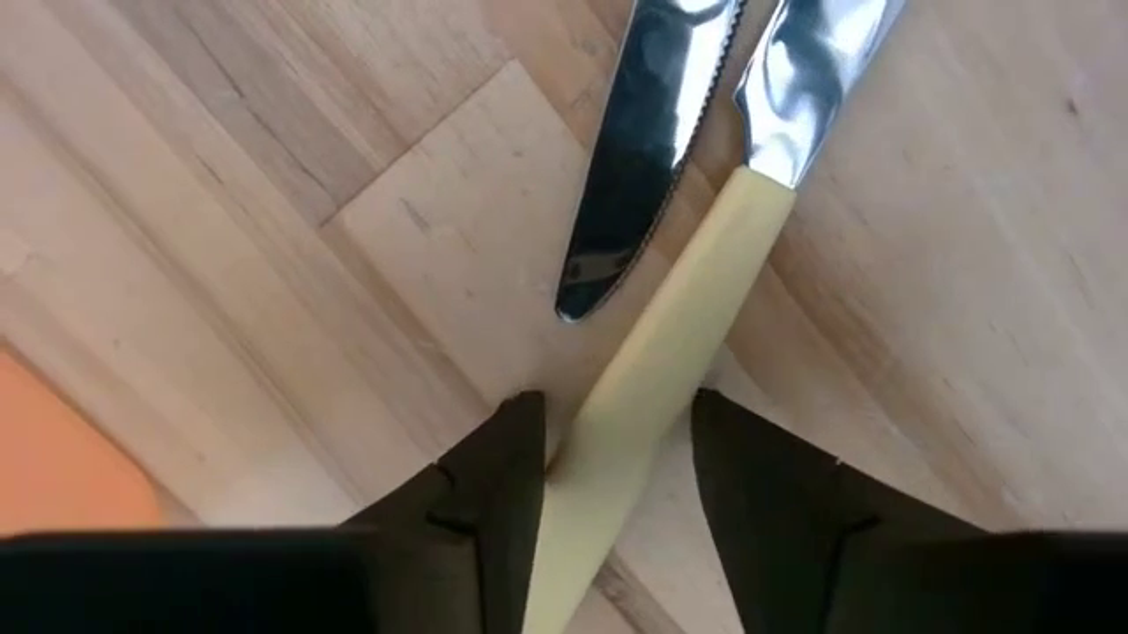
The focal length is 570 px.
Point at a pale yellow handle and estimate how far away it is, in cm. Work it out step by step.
Location: (640, 397)
Edge pixels: (600, 380), (674, 420)
Apparent size = √((674 − 600)² + (420 − 380)²) = 84 px
Actual size ≈ 1.6 cm
Distance = focal length × actual size / apparent size = 570 × 1.6 / 84 = 10.9 cm
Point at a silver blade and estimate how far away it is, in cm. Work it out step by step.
Location: (679, 34)
Edge pixels: (598, 140), (681, 169)
Apparent size = √((681 − 598)² + (169 − 140)²) = 88 px
Actual size ≈ 1.4 cm
Distance = focal length × actual size / apparent size = 570 × 1.4 / 88 = 9.1 cm
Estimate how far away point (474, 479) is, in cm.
7.1
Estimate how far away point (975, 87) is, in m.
0.086
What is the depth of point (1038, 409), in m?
0.102
